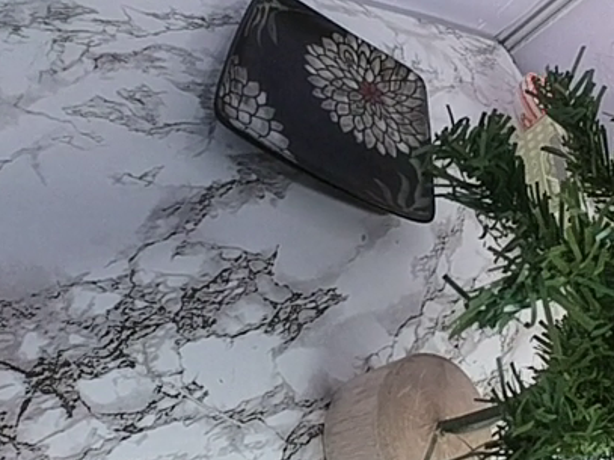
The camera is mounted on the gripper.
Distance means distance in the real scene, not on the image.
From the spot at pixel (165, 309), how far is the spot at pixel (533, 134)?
0.465m
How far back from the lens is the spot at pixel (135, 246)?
0.277m
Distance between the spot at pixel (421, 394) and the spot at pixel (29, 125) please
0.278m
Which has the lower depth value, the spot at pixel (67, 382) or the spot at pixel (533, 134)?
the spot at pixel (67, 382)
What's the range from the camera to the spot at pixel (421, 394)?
0.271m
